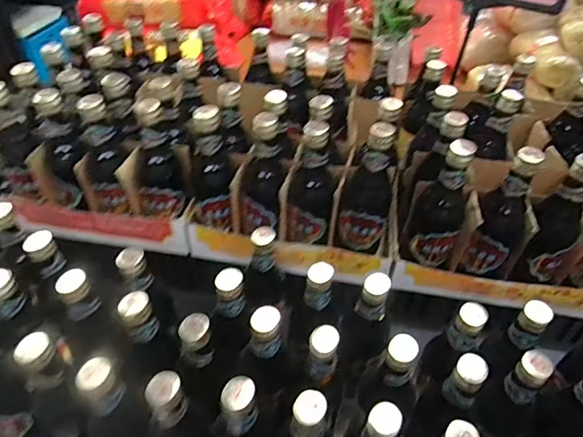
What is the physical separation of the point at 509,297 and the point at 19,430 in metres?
0.670

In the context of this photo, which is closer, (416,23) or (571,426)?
(571,426)

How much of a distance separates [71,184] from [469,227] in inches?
22.60

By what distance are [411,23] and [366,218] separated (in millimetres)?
639

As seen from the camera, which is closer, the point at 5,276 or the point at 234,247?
the point at 5,276

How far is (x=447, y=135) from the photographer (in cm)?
58.2

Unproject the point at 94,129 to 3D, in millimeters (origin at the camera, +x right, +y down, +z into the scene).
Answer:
(-272, -123, 603)

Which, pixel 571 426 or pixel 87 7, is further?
pixel 87 7

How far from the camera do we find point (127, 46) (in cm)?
80.3

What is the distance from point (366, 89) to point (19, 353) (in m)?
0.660

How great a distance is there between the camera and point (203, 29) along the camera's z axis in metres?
0.792

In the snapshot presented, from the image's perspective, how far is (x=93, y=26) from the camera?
82.8 cm

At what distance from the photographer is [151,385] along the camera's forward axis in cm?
41.7

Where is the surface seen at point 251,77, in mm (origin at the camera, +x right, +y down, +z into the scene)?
(-75, -263, 812)

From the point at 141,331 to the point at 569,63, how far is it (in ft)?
2.949

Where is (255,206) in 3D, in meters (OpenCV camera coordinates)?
(-0.050, -0.017, 0.611)

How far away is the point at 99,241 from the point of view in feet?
2.360

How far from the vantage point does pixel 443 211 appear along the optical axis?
571 millimetres

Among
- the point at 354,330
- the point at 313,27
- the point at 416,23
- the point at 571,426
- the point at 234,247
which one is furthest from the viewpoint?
the point at 313,27

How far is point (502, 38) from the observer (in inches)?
40.45

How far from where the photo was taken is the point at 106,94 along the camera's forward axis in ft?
2.087

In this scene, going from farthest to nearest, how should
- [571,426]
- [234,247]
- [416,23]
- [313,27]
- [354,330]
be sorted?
[313,27] > [416,23] > [234,247] > [354,330] > [571,426]

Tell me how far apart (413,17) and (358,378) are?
0.817 m
